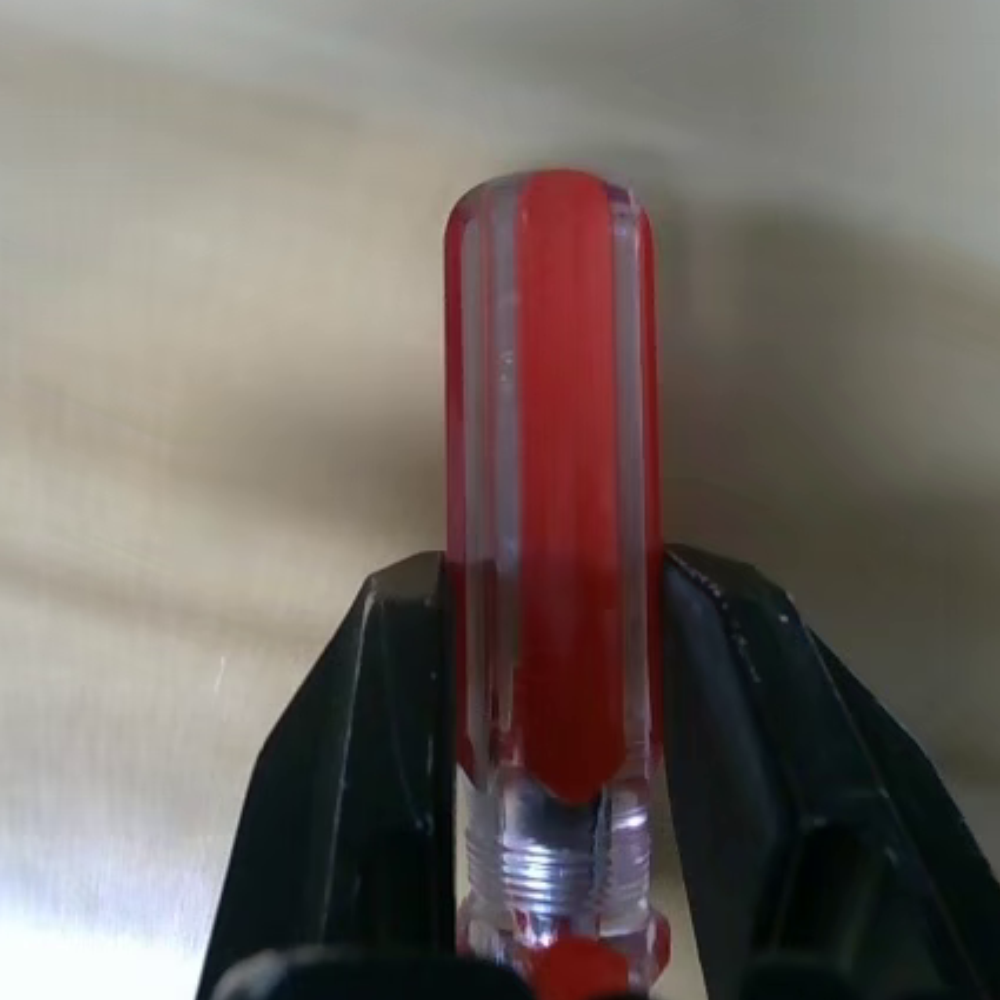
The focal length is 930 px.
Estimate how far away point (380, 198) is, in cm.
11.8
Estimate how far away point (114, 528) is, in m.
0.12
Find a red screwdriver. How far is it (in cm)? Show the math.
Position in the image: (549, 565)
Opposite edges: (546, 170), (560, 949)
Span in the image = √((560 − 546)² + (949 − 170)²) = 779 px
Actual span ≈ 7.9 cm
Distance from the camera = focal length × actual span / span in the image = 930 × 7.9 / 779 = 9.4 cm
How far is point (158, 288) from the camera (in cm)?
11.7
